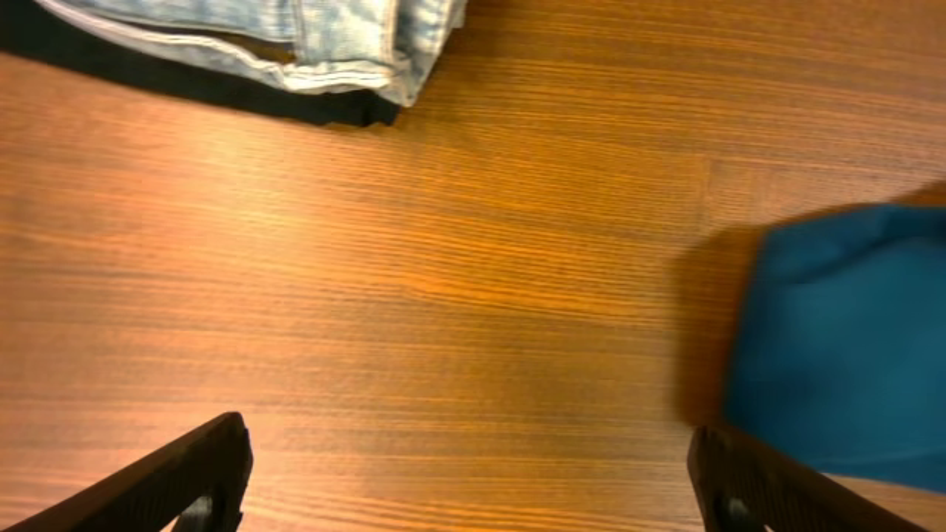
Getting the TCP in line with the black cloth at (40, 37) takes 21 cm to the left and 7 cm up.
The forward distance from the fingertips along the gripper's axis to the black cloth at (40, 37) is 18 cm.
